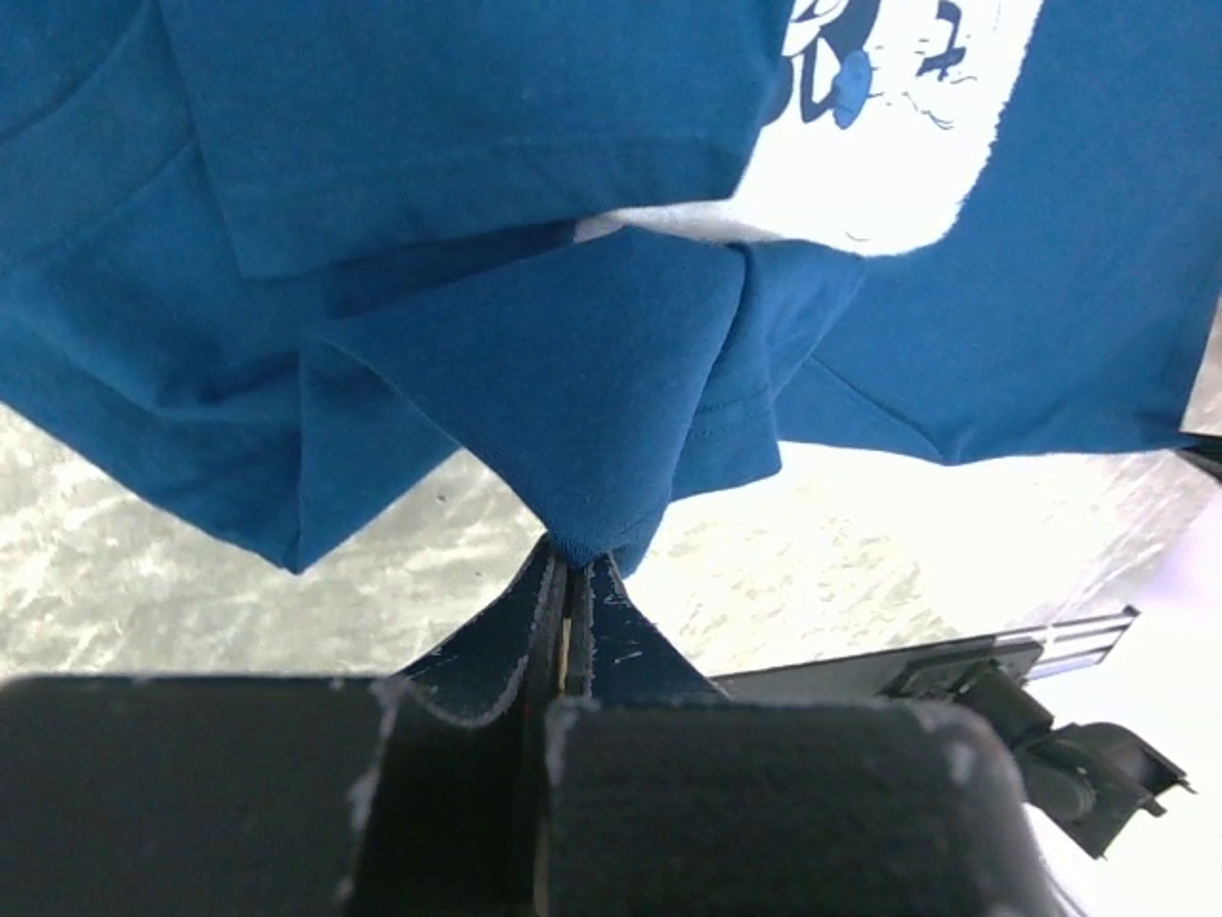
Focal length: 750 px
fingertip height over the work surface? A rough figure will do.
The tips are 12 cm up.
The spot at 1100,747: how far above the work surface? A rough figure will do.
Its height is 11 cm.
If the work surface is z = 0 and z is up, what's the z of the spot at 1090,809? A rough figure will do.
Its height is 13 cm.
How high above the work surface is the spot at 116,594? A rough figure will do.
Its height is 0 cm.
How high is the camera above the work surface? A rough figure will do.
It's 22 cm up.
